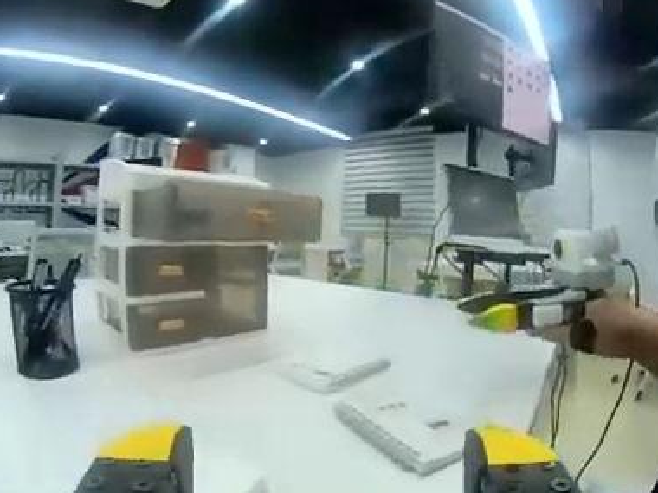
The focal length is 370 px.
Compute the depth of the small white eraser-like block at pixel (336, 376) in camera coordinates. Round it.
36 centimetres
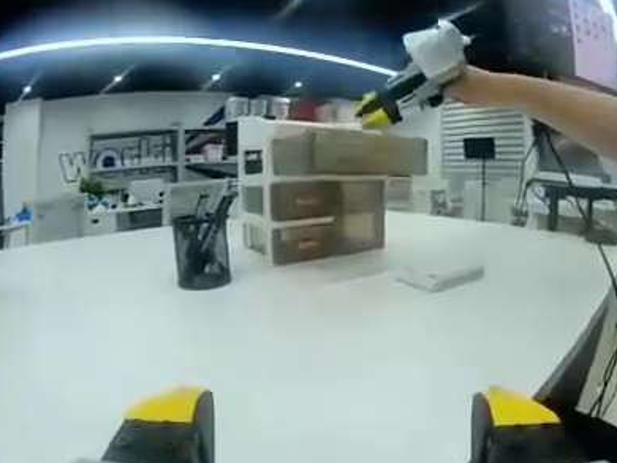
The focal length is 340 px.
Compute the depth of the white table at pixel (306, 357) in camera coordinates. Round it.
26 centimetres
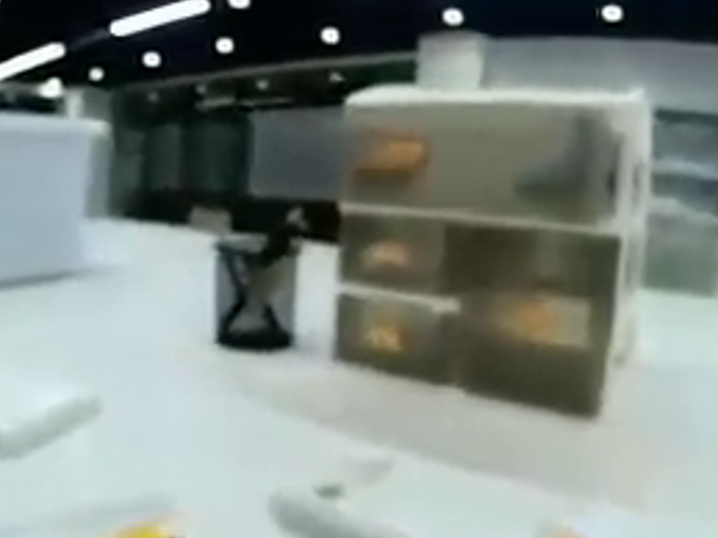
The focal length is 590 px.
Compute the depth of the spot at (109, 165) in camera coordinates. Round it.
602 centimetres
